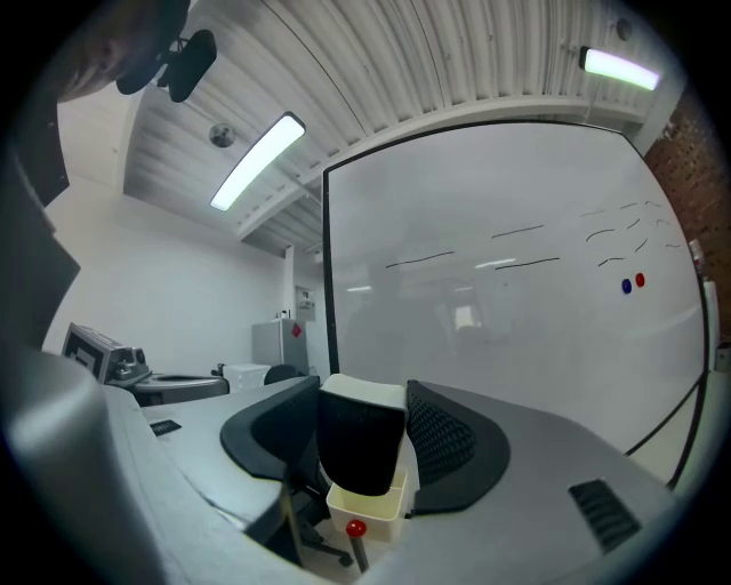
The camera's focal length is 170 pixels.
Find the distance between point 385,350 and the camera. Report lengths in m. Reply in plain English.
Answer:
The camera is separated from point 385,350 by 0.294 m.
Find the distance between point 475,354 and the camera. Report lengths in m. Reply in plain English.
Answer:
The camera is separated from point 475,354 by 0.239 m.
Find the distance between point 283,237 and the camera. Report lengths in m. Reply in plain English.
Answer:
The camera is separated from point 283,237 by 2.771 m.
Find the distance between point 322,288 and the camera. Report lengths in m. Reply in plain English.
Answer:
The camera is separated from point 322,288 by 3.512 m.
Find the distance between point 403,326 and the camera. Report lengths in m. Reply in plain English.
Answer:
The camera is separated from point 403,326 by 0.292 m.
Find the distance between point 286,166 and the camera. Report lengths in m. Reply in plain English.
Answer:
The camera is separated from point 286,166 by 1.534 m.
